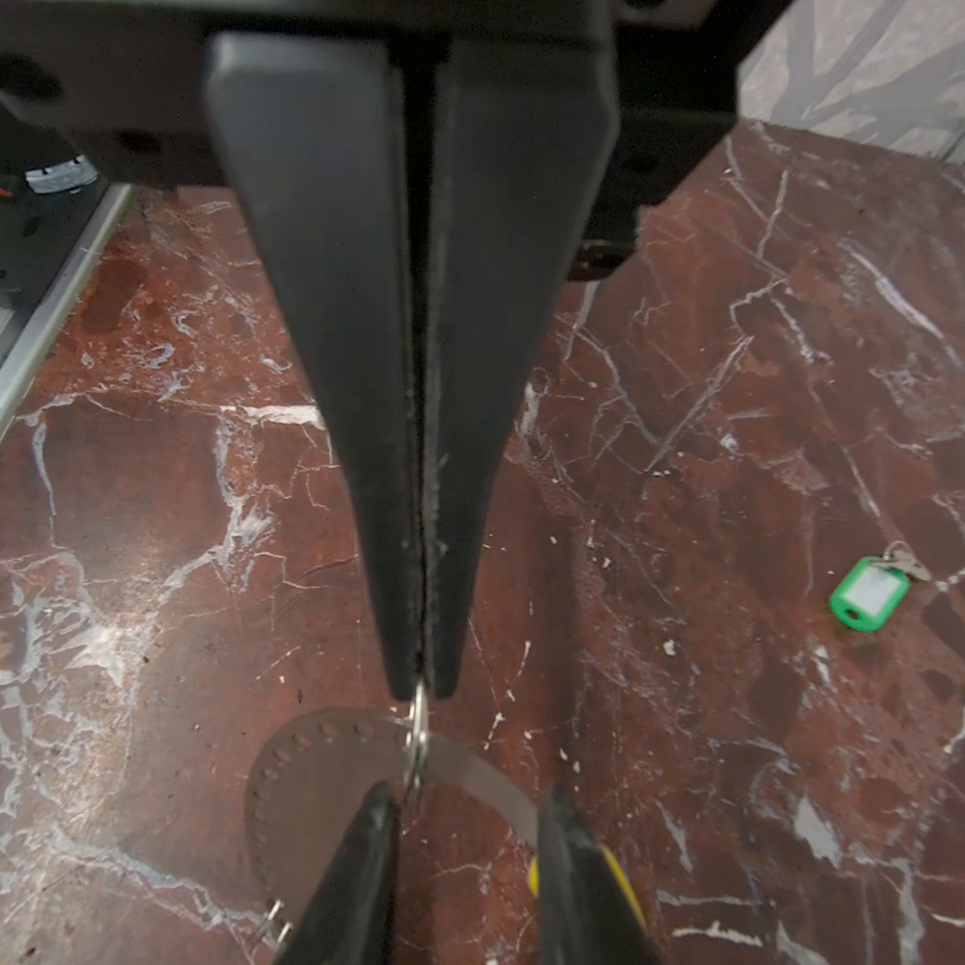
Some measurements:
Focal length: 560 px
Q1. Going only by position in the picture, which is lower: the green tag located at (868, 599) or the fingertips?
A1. the fingertips

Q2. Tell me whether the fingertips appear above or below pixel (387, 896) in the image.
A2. above

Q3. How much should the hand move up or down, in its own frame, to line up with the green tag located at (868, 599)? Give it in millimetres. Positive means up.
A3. -74

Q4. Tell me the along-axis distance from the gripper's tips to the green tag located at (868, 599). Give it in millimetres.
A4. 149

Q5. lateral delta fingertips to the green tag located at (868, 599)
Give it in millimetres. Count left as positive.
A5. -194

